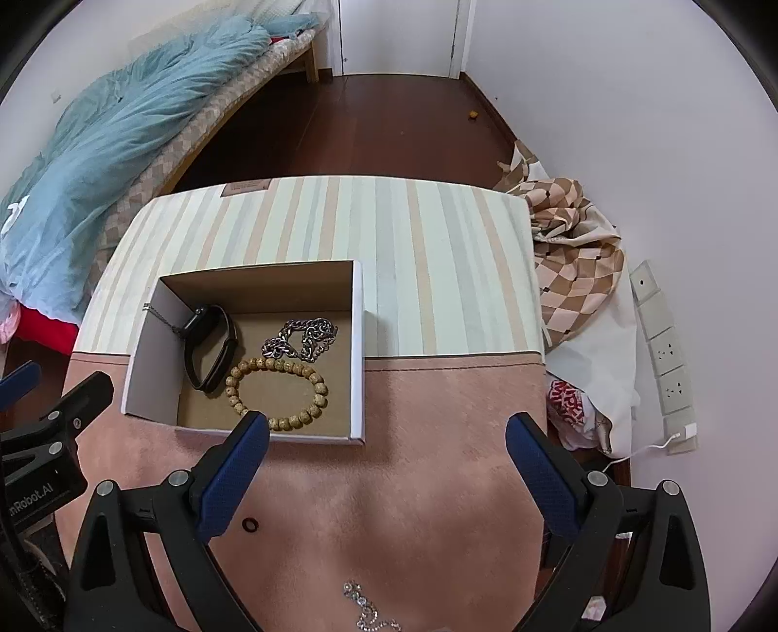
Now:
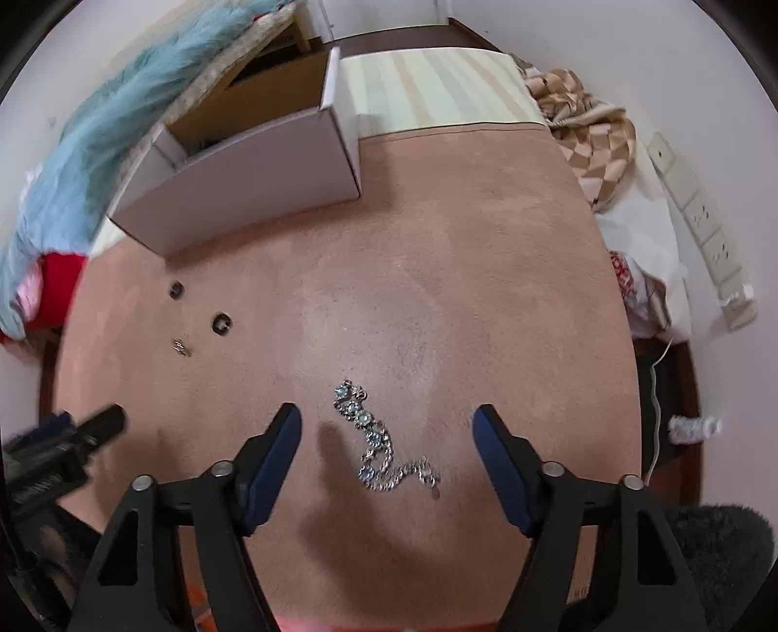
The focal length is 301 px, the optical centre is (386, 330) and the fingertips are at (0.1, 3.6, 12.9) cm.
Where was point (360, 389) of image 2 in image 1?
[360, 586]
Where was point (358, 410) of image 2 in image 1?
[358, 596]
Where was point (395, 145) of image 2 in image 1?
[399, 378]
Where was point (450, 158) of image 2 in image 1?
[445, 408]
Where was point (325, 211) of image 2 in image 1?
[334, 452]
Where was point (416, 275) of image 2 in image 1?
[402, 523]
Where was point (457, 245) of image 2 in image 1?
[435, 503]
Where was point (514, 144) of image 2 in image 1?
[503, 389]
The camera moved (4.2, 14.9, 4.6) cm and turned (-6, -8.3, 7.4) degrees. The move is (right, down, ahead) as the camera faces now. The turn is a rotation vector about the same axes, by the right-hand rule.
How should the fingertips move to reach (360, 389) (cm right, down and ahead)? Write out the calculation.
Match in image 1: (360, 586)
Lens distortion: too large to triangulate
Depth by eye ≈ 14.0 cm
Right of the camera = (x − centre x) × depth / focal length = (360 − 386) × 14.0 / 301 = -1.2 cm
Down from the camera = (y − centre y) × depth / focal length = (389 − 330) × 14.0 / 301 = 2.7 cm
From the fingertips = (right, down, depth) − fingertips = (-1.2, 2.7, 14.0) − (0.1, 3.6, 12.9) = (-1.3, -0.9, 1.1) cm
Between the fingers? maybe
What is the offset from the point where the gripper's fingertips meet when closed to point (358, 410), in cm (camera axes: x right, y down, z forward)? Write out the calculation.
Match in image 1: (358, 596)
Lens distortion: too large to triangulate
Depth by eye ≈ 13.6 cm
Right of the camera = (x − centre x) × depth / focal length = (358 − 386) × 13.6 / 301 = -1.3 cm
Down from the camera = (y − centre y) × depth / focal length = (410 − 330) × 13.6 / 301 = 3.6 cm
From the fingertips = (right, down, depth) − fingertips = (-1.3, 3.6, 13.6) − (0.1, 3.6, 12.9) = (-1.4, 0.0, 0.7) cm
Between the fingers? maybe
